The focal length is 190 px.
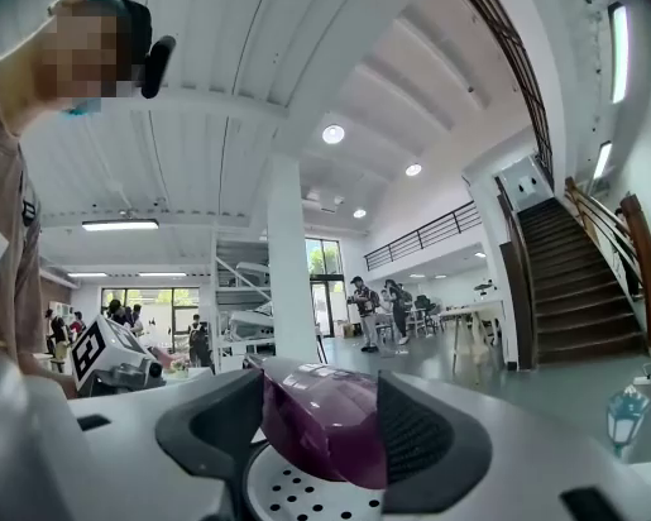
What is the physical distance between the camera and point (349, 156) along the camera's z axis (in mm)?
6269

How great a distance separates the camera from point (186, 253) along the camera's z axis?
3899mm

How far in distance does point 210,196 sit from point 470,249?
7.114 meters

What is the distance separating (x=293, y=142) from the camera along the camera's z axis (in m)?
1.607

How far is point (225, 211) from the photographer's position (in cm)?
282.3

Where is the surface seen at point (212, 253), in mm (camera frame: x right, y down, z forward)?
(-885, -68, 1376)

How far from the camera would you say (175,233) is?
118.31 inches

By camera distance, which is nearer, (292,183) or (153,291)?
(292,183)

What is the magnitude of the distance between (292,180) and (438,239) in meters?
6.108

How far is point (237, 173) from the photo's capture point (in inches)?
84.37

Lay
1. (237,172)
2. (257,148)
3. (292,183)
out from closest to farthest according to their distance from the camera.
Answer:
(292,183) < (257,148) < (237,172)

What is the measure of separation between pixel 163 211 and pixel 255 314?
8.001ft

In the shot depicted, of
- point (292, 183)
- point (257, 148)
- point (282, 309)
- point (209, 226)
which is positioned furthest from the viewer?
point (209, 226)

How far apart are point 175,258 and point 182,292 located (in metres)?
2.317

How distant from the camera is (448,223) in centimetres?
585.0

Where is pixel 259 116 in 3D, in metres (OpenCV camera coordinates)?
(-0.532, -1.208, 1.363)

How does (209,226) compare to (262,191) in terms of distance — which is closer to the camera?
(262,191)

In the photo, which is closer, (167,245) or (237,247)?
(237,247)

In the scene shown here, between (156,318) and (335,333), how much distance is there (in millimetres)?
6658

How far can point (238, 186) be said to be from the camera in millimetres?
2359

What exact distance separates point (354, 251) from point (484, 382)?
7.169 meters

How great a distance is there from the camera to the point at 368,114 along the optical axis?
497.4cm

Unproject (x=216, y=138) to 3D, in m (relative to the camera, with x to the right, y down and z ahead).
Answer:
(-1.067, -1.246, 1.603)
